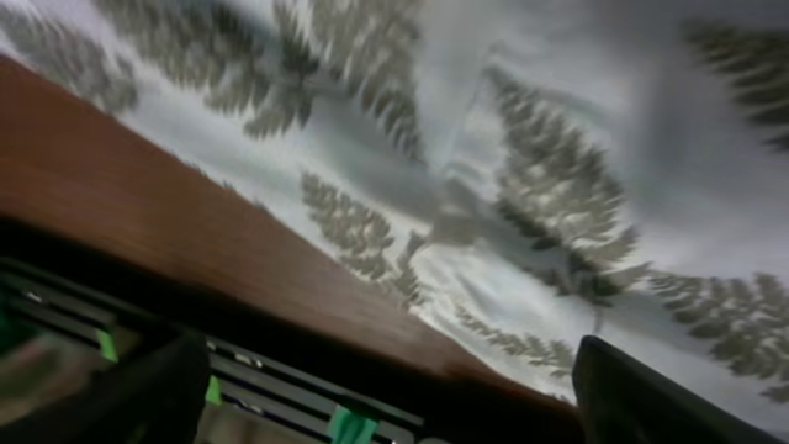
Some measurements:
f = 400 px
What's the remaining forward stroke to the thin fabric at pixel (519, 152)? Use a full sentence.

Only counting the approach direction, the thin fabric at pixel (519, 152) is forward of the fingertip plane by 2.1 inches.

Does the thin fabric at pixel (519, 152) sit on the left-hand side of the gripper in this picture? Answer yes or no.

No.

